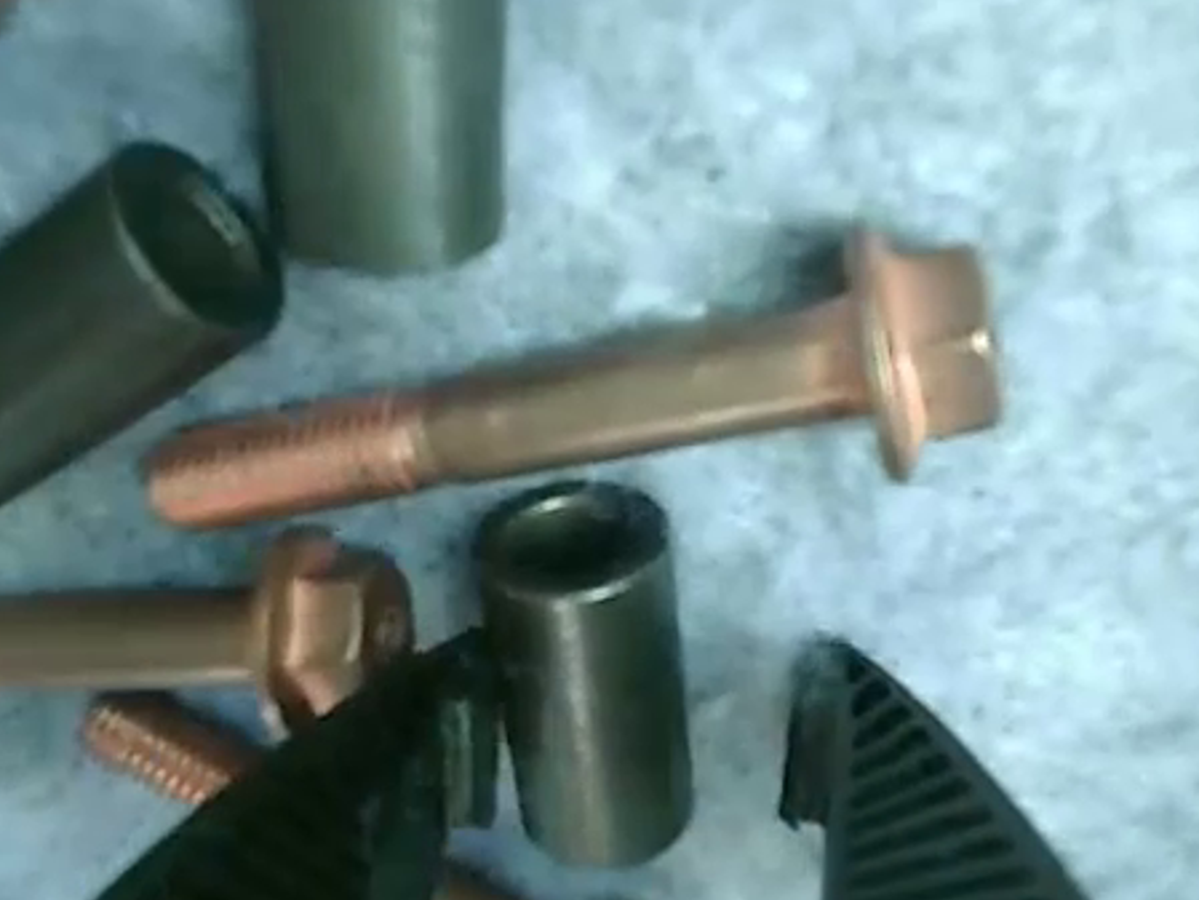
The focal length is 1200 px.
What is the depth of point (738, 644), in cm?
12.0
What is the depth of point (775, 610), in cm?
11.7
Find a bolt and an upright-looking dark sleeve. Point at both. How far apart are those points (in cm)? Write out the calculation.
Bolt: pixel (580, 396), depth ~ 9.8 cm
Upright-looking dark sleeve: pixel (586, 666), depth ~ 10.3 cm
Gap in the image plane ~ 2.3 cm
Depth gap = 10.3 - 9.8 = 0.5 cm
Distance = sqrt(gap in the image plane**2 + depth gap**2) = sqrt(2.3**2 + 0.5**2) = 2.4 cm
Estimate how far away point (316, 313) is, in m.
0.106
